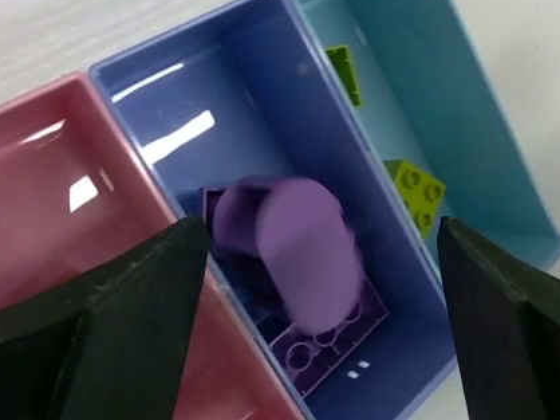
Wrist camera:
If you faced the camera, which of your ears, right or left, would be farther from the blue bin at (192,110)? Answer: Left
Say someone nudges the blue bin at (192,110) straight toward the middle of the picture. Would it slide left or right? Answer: Right
